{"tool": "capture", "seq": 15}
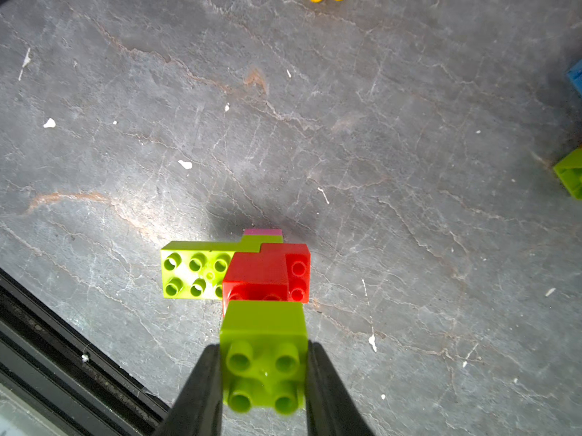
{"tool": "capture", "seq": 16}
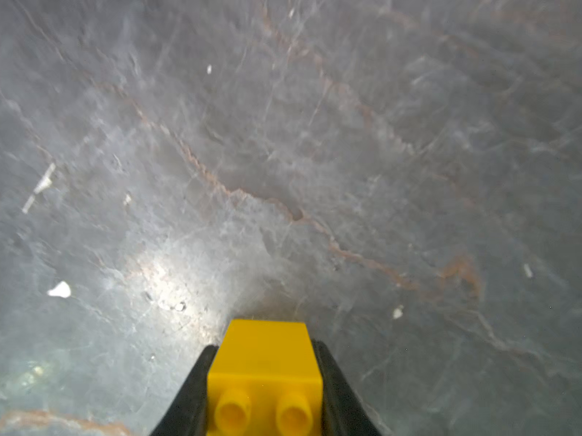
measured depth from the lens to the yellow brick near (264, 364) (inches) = 3.0
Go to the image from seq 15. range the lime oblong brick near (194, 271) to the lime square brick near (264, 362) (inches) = 3.3
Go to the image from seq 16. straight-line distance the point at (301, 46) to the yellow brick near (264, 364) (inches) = 4.5
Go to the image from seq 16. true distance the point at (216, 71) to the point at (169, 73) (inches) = 0.8
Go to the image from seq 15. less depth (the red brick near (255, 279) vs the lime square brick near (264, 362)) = lime square brick
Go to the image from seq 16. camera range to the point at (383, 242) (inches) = 4.2
